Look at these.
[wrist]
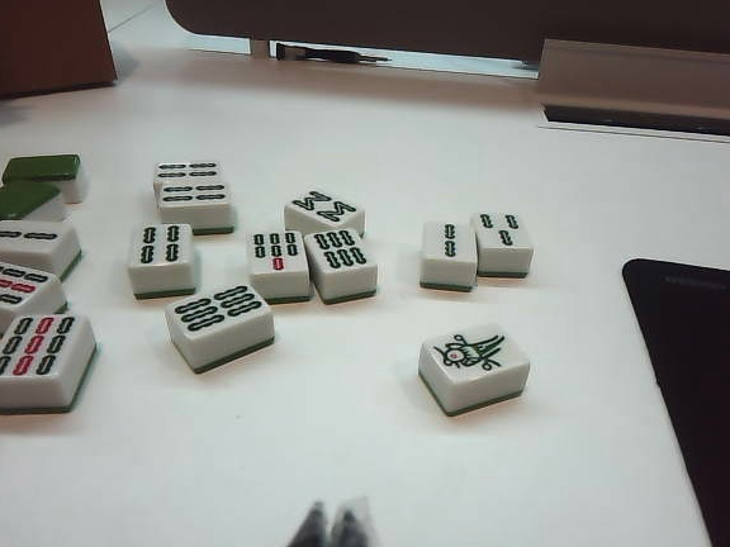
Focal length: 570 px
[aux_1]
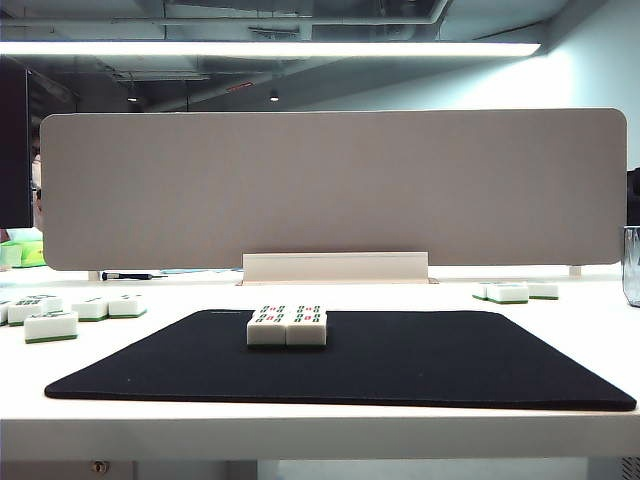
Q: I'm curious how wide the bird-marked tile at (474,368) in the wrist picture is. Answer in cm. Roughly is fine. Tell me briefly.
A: Roughly 5 cm.
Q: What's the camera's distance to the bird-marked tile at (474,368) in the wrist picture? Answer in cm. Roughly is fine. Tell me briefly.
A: Estimated at 26 cm.
